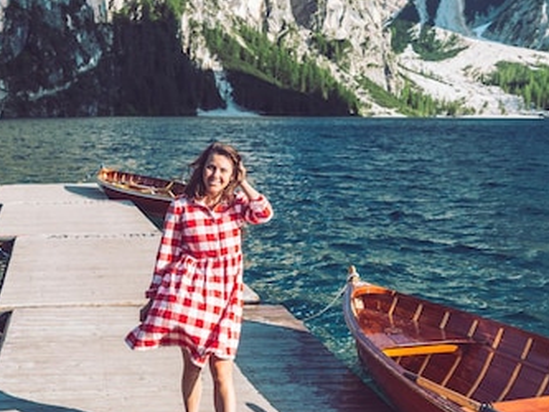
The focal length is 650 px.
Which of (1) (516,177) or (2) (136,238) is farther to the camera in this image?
(1) (516,177)

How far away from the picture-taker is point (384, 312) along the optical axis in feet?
38.9

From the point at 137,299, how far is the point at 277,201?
80.8 feet

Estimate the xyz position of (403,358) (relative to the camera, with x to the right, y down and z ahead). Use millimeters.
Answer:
(1975, 2377, 10523)

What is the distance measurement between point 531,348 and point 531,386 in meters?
0.59

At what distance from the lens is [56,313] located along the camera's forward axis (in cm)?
1173

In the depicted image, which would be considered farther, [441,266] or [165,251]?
[441,266]

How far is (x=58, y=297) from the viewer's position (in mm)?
12807

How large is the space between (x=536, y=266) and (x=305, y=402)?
18828 mm

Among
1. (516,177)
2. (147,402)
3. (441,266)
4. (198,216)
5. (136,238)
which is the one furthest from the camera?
(516,177)

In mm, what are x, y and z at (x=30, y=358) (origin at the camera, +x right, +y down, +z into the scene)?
(-3656, 2290, 9502)

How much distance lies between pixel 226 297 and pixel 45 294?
26.2ft

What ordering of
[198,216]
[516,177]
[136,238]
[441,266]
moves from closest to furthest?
[198,216] < [136,238] < [441,266] < [516,177]

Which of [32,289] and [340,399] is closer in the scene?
[340,399]

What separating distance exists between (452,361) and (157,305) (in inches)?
223

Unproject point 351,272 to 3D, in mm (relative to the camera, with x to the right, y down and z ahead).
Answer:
(1345, 1181, 11826)

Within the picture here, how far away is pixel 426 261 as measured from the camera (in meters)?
25.0

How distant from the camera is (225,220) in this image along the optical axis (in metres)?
6.24

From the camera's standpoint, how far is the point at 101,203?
25.7 metres

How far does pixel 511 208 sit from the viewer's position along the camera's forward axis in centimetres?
3839

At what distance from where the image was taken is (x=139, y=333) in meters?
6.30

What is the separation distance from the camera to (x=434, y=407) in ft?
24.2

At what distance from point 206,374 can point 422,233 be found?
22374 millimetres
